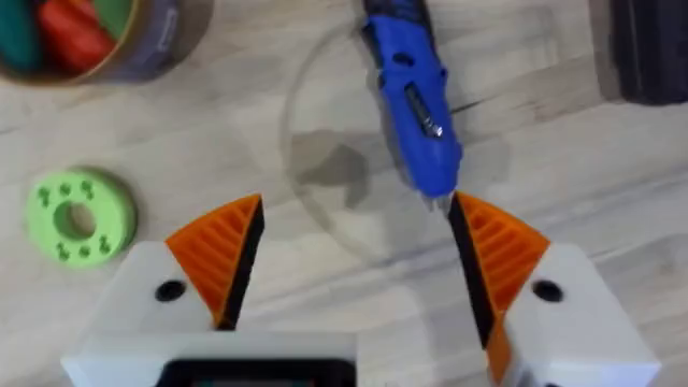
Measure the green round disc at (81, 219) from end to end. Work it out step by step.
Physical size ~ 8.9 cm
Opposite edges: (74, 169), (88, 266)
Size in the image = sqrt((88 - 74)**2 + (266 - 169)**2) = 98 px
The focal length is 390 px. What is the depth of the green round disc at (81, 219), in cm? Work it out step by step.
Depth = focal length * physical size / size in the image = 390 * 8.9 / 98 = 35.4 cm
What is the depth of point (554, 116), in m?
0.355
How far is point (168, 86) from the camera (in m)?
0.349
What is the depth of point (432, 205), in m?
0.371
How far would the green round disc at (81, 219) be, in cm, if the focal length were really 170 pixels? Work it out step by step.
Depth = focal length * physical size / size in the image = 170 * 8.9 / 98 = 15.4 cm
